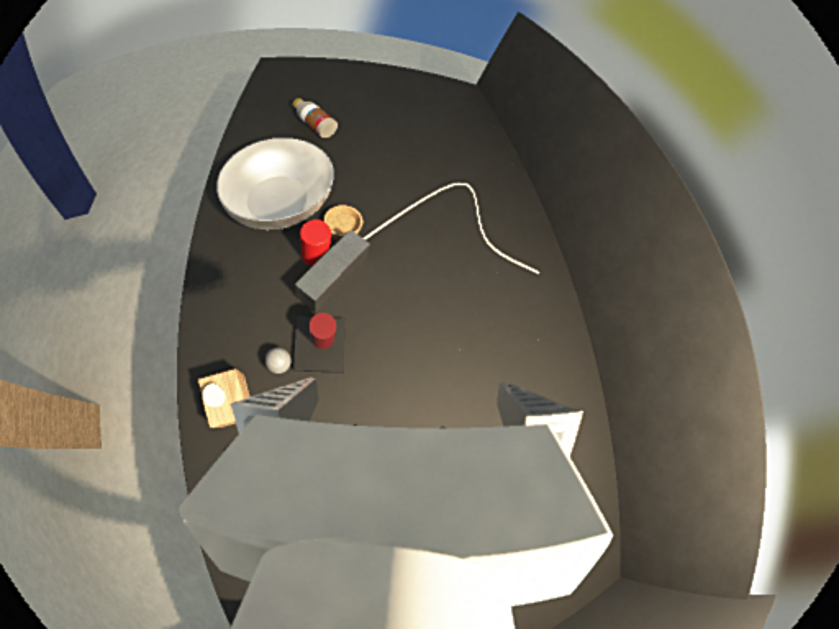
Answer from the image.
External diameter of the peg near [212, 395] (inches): 1.3
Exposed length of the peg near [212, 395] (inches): 0.5
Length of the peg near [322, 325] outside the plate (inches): 2.5
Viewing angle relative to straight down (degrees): 28
